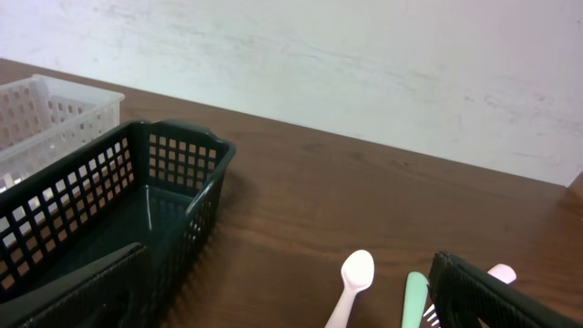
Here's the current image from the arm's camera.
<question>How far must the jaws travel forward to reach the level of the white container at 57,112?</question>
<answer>305 millimetres</answer>
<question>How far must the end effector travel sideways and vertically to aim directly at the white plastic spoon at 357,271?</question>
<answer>70 millimetres to the right, 157 millimetres down</answer>
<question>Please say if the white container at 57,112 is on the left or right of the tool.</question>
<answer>Left</answer>
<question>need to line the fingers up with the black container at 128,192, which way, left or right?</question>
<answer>Left</answer>
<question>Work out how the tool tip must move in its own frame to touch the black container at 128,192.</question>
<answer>187 millimetres to the left, 102 millimetres down, 223 millimetres forward</answer>
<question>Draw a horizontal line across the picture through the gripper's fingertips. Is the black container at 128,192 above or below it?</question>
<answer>Above</answer>
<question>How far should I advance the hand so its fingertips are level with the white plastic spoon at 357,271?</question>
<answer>158 millimetres</answer>
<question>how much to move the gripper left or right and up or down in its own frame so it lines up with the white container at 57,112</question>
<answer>307 millimetres to the left, 29 millimetres down</answer>
